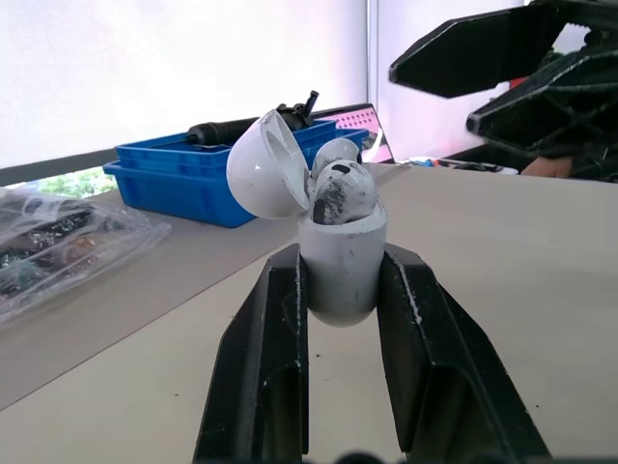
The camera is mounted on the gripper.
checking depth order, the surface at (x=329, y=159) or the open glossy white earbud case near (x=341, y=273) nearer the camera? the open glossy white earbud case near (x=341, y=273)
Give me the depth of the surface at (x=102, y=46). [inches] 27.9 in
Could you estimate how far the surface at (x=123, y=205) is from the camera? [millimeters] 504 mm
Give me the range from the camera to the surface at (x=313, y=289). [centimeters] 8.4 cm
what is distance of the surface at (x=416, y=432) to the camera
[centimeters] 6.7 cm
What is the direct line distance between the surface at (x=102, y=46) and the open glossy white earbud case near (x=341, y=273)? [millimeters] 826 mm
